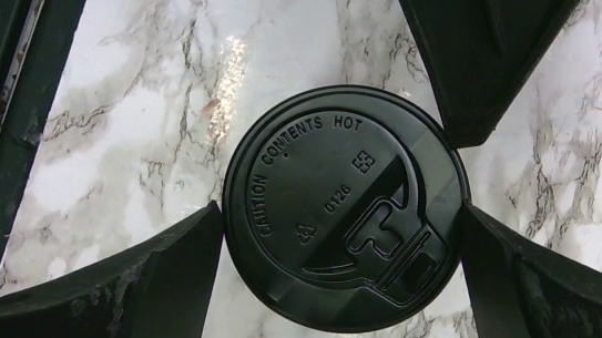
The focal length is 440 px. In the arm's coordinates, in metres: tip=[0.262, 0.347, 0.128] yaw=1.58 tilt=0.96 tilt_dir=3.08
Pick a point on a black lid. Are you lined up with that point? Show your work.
Black lid: pixel (345, 192)
Going straight down, the gripper lands at: (338, 219)
Offset right in the picture ≈ 0.002 m
Offset up in the picture ≈ 0.010 m
Picture right, in the arm's axes = (cos(yaw), sin(yaw)) = (cos(1.58), sin(1.58)) = (-0.009, 1.000)
Picture up, in the arm's axes = (-sin(yaw), cos(yaw)) = (-1.000, -0.009)
Move = offset right × picture right + offset up × picture up = 0.002 × (-0.009, 1.000) + 0.010 × (-1.000, -0.009) = (-0.010, 0.002) m
Goal = tip + move = (0.262, 0.347) + (-0.010, 0.002) = (0.252, 0.349) m
Length of the move = √((-0.010)² + 0.002²) = 0.010 m
Lined up (within 0.02 m)? 0.010 < 0.02, so yes
